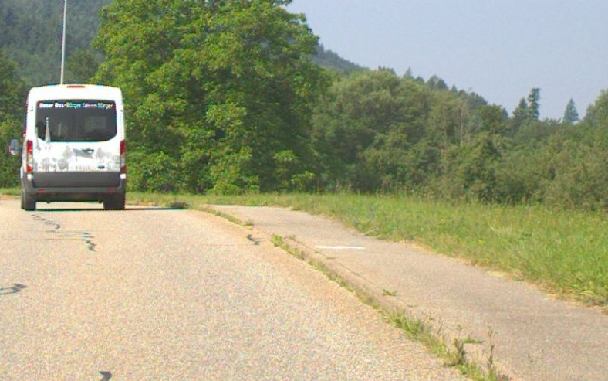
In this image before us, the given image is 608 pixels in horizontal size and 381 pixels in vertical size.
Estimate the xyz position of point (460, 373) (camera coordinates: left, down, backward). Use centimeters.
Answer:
(-84, 98, -1438)

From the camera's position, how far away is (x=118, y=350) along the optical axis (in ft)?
51.3

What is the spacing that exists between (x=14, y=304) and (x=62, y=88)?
3189cm

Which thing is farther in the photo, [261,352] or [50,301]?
[50,301]

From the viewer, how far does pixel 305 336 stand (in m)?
16.6

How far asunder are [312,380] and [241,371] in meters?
0.54

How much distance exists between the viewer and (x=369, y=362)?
1494cm

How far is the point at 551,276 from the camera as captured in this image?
21.1 metres

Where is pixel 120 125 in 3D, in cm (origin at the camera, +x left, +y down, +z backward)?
(353, -123, -5075)

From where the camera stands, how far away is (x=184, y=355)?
602 inches

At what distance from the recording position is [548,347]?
15122 millimetres

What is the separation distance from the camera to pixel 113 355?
15.2 meters

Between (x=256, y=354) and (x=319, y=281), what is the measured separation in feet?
22.4

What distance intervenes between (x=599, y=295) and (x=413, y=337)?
105 inches

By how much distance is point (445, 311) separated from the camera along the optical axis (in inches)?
699

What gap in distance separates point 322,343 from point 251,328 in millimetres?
1194

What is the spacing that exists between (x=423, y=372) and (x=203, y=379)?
4.02 ft

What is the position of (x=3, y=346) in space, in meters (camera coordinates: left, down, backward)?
(1.80, 0.93, -15.78)

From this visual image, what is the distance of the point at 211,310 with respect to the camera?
18768 millimetres
